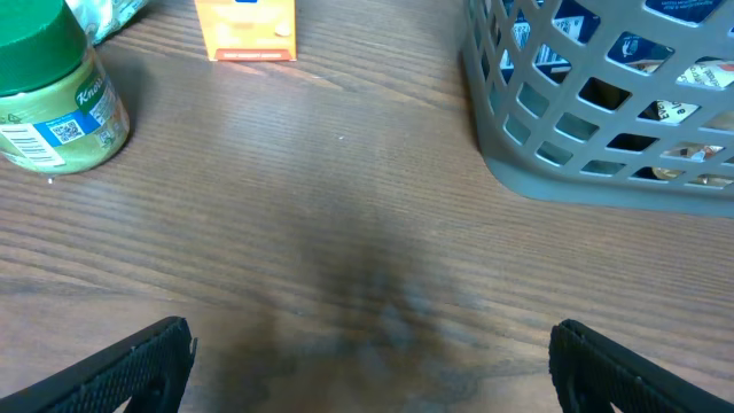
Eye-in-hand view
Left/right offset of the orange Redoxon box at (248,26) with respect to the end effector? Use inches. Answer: 3.5 in to the left, more or less.
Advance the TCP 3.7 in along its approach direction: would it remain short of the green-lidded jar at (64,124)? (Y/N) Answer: Y
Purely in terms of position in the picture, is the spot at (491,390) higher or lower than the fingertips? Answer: In the picture, the spot at (491,390) appears lower than the fingertips.
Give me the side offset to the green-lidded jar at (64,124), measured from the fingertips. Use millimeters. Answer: My estimate is 158 mm to the left.
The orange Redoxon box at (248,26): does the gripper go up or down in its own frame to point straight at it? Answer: It's up in the gripper's frame.
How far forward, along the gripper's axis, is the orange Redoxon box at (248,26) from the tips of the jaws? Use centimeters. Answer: 23.0 cm in the pointing direction.
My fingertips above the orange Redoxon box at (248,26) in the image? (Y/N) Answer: N.
